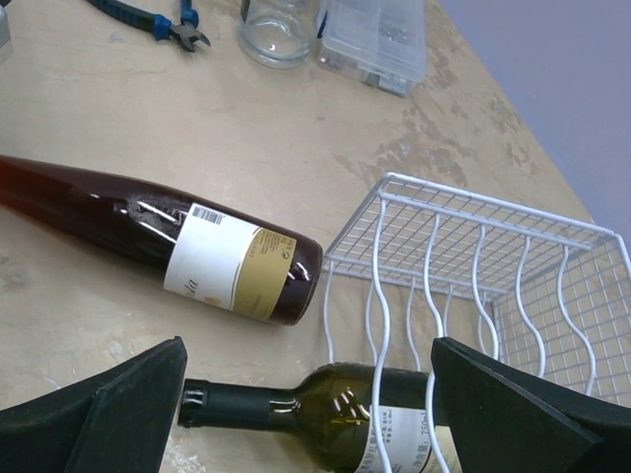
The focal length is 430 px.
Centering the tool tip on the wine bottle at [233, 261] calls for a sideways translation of 0.053 meters left.
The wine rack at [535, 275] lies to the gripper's right.
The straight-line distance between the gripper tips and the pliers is 0.450 meters.
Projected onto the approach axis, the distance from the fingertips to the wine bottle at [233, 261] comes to 0.126 meters.
